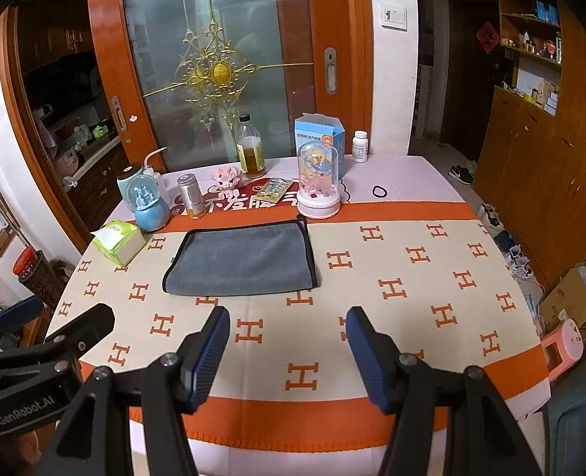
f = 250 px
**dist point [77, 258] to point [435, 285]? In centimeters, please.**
186.7 centimeters

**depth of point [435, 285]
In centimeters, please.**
41.8 centimeters

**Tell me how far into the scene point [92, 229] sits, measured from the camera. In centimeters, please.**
122.2 centimeters

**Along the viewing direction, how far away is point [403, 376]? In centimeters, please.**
7.6 centimeters

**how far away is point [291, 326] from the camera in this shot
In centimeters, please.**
38.8 centimeters

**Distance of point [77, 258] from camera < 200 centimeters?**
yep

